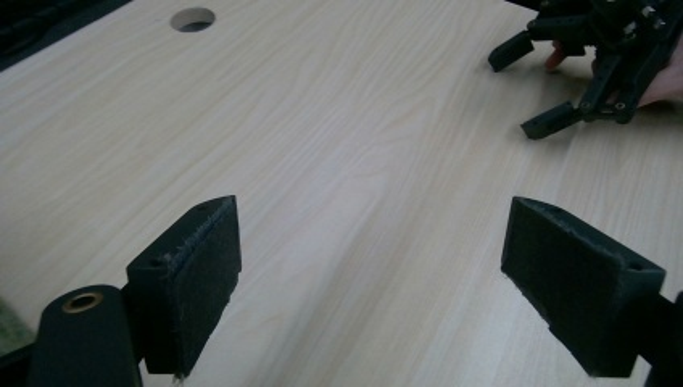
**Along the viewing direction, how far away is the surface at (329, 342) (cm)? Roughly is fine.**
22 cm

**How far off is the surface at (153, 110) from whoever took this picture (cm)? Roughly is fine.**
32 cm

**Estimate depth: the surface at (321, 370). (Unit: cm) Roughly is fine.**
21 cm

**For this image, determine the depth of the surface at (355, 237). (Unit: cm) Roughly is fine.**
25 cm

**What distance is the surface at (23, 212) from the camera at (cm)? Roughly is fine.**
26 cm

